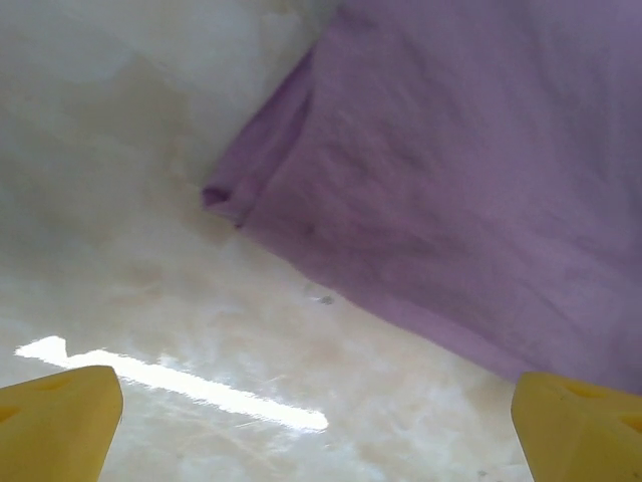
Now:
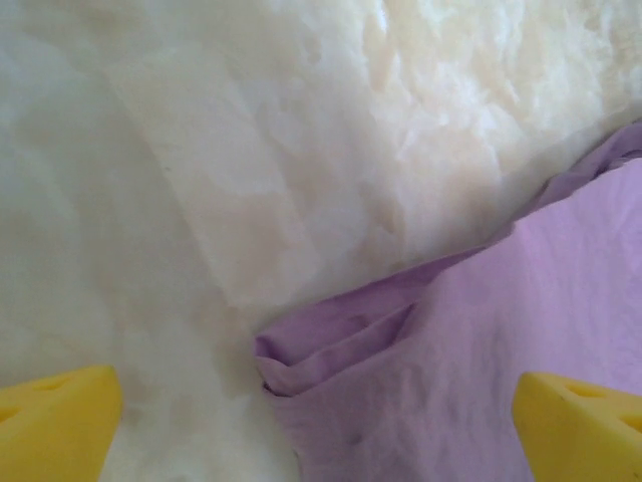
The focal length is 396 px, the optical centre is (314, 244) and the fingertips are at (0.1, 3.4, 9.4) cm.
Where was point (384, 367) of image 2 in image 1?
[299, 161]
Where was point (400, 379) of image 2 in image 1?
[321, 162]
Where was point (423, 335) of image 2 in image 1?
[318, 114]
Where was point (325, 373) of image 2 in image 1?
[257, 192]
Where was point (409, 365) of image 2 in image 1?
[322, 145]
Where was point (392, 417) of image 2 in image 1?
[332, 196]
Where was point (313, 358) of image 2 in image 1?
[243, 186]
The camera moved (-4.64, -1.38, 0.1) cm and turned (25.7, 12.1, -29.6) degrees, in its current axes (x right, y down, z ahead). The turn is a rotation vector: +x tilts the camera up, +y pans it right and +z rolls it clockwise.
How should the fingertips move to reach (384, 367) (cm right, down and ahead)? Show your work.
Match in image 1: (299, 161)
Lens distortion: small
Without the rotation = (299, 161) rotated by (-25.7, -12.1, 29.6) degrees = (214, 316)
Parallax in x = 214 − 384 = -170 px
Pixels from centre = 214 − 314 = -100 px
Depth = (focal length × move right − pixels from centre × move ahead) ÷ parallax = (396 × (-4.64) − (-100) × 0.1) ÷ (-170) = (-1837.44 − (-10)) ÷ (-170) = -1827.44 ÷ (-170) = 10.7 cm
Right of the camera = (x − centre x) × depth ÷ focal length = (384 − 314) × 10.7 ÷ 396 = 1.9 cm
Down from the camera = (y − centre y) × depth ÷ focal length = (367 − 244) × 10.7 ÷ 396 = 3.3 cm
From the fingertips = (right, down, depth) − fingertips = (1.9, 3.3, 10.7) − (0.1, 3.4, 9.4) = (1.8, -0.1, 1.3) cm
Between the fingers? maybe
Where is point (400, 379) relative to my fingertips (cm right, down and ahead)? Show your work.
Match in image 1: (321, 162)
Lens distortion: small
Without the rotation = (321, 162) rotated by (-25.7, -12.1, 29.6) degrees = (233, 328)
Parallax in x = 233 − 400 = -167 px
Pixels from centre = 233 − 314 = -81 px
Depth = (focal length × move right − pixels from centre × move ahead) ÷ parallax = (396 × (-4.64) − (-81) × 0.1) ÷ (-167) = (-1837.44 − (-8.1)) ÷ (-167) = -1829.34 ÷ (-167) = 11.0 cm
Right of the camera = (x − centre x) × depth ÷ focal length = (400 − 314) × 11.0 ÷ 396 = 2.4 cm
Down from the camera = (y − centre y) × depth ÷ focal length = (379 − 244) × 11.0 ÷ 396 = 3.8 cm
From the fingertips = (right, down, depth) − fingertips = (2.4, 3.8, 11.0) − (0.1, 3.4, 9.4) = (2.3, 0.4, 1.6) cm
Between the fingers? maybe
